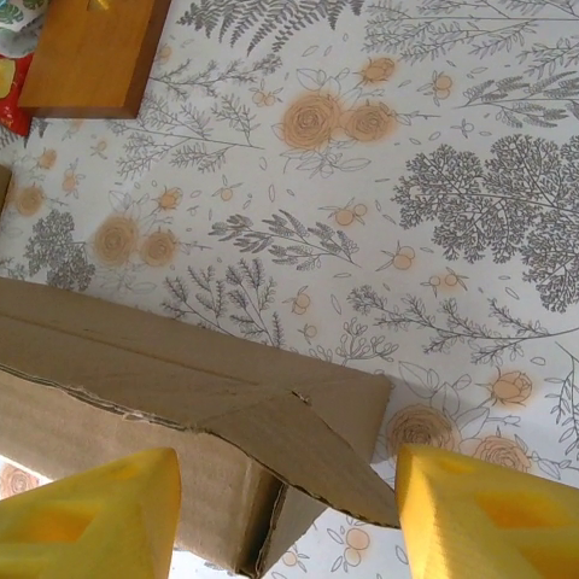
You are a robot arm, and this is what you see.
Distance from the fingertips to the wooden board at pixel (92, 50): 16 inches.
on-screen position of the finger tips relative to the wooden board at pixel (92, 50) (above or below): Below.
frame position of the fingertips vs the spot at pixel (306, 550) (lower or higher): Higher.
